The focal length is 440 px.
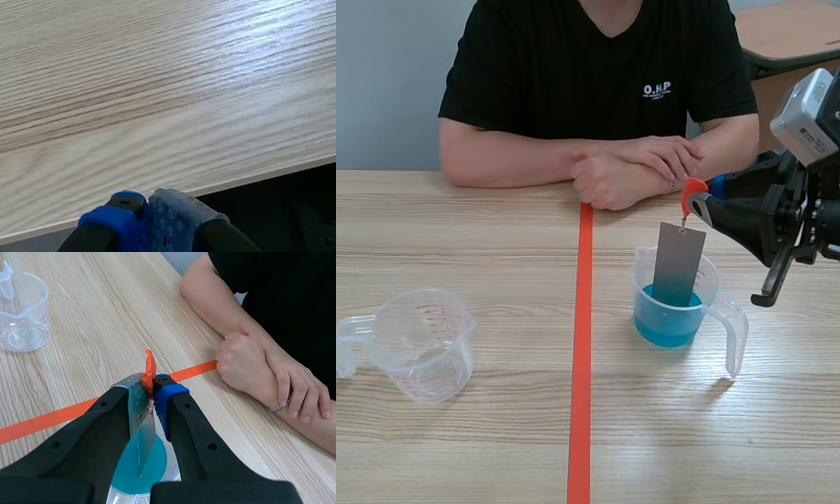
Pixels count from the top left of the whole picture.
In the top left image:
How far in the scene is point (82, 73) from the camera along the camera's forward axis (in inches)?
7.84

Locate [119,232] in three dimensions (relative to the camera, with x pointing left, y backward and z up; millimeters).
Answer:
(11, -101, -25)

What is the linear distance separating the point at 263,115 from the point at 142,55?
0.192 feet

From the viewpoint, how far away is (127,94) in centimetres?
19.6

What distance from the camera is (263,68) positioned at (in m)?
0.201

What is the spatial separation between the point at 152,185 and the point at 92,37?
7.3cm

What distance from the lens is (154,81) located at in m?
0.198

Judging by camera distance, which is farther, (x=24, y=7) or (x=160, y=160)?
(x=24, y=7)

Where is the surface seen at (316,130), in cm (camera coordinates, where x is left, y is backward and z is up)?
(-6.1, -19.3, -0.2)

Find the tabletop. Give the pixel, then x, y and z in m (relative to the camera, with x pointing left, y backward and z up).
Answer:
(30, 47), at (0.063, -0.203, 0.036)

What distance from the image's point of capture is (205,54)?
0.203m

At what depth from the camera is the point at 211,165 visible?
0.186m

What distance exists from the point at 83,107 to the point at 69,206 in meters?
0.044

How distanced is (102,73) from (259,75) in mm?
67

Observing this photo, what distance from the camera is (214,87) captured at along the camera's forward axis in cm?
19.8

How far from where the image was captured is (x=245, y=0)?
212 mm
